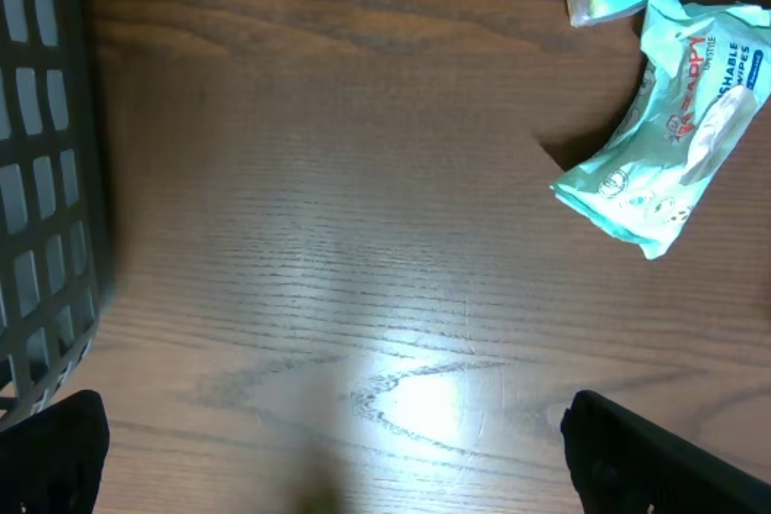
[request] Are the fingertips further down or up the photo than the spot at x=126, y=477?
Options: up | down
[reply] up
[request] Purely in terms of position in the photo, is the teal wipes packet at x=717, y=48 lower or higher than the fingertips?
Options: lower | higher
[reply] higher
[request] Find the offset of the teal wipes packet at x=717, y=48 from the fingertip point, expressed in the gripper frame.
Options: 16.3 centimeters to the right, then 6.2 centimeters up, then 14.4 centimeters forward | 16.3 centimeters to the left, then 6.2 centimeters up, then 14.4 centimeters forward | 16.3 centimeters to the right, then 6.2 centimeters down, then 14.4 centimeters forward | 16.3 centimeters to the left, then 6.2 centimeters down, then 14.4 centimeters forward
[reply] 16.3 centimeters to the right, then 6.2 centimeters up, then 14.4 centimeters forward
